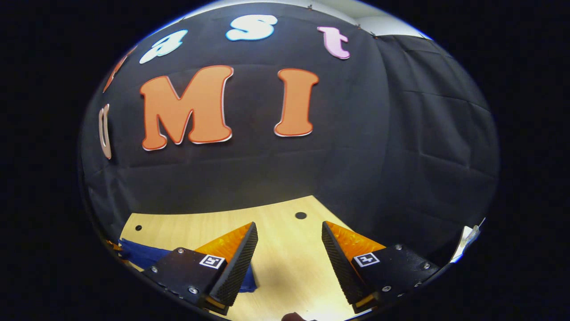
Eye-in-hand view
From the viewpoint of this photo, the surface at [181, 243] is 13.3in away.
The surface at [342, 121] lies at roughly 24.0in from the camera.
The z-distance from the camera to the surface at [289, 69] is 16.7in.
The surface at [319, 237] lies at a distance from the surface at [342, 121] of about 22.6in.
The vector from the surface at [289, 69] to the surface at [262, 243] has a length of 28.1in.
